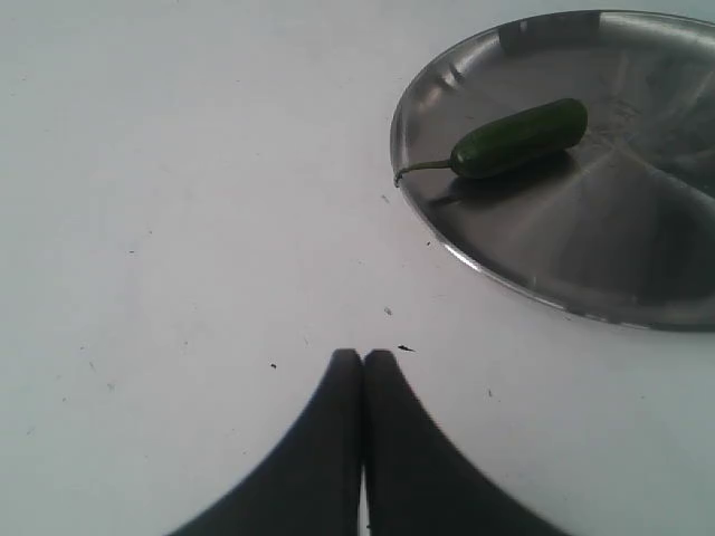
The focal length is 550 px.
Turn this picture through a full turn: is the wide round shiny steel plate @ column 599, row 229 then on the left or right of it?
Right
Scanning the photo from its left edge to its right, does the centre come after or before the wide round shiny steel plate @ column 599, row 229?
Before
